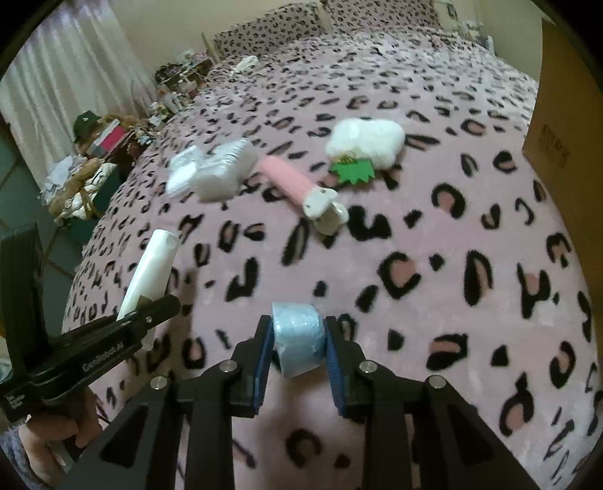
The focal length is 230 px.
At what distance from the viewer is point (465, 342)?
0.110m

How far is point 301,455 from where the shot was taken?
11.3cm

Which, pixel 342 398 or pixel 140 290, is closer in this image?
pixel 342 398

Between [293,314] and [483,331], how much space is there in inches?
4.84

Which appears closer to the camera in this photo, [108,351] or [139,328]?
[108,351]

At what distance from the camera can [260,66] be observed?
803 mm

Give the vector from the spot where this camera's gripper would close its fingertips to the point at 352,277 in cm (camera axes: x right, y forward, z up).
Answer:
(3.8, 2.9, 2.4)

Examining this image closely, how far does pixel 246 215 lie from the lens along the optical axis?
22.5cm

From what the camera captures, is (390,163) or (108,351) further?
(390,163)

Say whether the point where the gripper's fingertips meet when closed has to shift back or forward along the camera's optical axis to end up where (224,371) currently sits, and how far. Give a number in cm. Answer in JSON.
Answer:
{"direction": "back", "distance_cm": 5.9}

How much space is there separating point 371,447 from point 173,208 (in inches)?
13.47

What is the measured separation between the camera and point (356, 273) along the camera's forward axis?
158mm

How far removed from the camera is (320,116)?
0.284 metres

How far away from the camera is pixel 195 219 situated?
261 millimetres

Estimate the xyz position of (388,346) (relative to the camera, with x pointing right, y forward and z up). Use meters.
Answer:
(0.058, 0.131, -0.055)

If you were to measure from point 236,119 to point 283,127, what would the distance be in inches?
6.55

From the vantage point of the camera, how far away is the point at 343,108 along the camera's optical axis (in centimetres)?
27.6

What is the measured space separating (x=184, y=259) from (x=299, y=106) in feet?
0.976

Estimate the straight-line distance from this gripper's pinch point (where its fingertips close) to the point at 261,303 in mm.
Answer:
56

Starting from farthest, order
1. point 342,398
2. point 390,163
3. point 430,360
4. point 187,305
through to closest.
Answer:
point 187,305 → point 390,163 → point 430,360 → point 342,398

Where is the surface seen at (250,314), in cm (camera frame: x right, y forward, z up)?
(-3.6, 17.6, -4.4)

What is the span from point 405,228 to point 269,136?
24.2 cm

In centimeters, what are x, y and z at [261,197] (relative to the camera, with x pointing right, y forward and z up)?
(-3.6, 22.7, 6.3)

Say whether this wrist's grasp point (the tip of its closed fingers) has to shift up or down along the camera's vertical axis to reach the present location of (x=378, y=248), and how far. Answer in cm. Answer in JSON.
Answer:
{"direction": "up", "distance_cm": 4.4}

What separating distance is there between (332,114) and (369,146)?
15.3cm

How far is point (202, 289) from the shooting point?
0.678 ft

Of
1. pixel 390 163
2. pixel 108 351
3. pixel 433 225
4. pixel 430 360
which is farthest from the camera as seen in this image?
pixel 390 163
